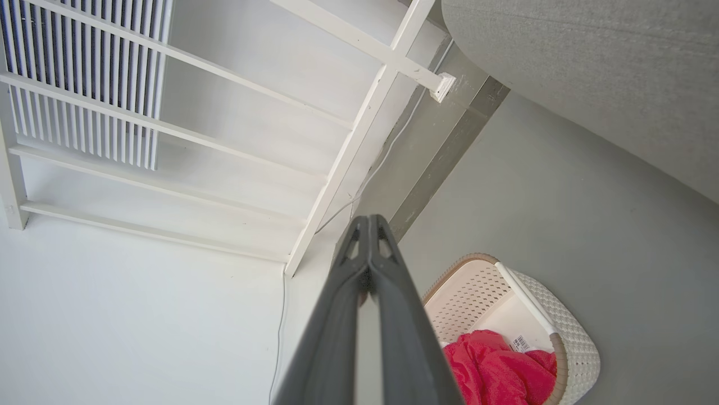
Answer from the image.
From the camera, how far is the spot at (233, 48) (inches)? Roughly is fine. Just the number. 32
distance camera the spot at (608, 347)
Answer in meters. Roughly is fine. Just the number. 0.35
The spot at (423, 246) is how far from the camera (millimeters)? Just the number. 764
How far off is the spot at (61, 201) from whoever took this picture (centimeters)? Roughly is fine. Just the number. 81
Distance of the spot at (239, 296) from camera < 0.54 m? no
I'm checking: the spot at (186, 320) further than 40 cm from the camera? yes
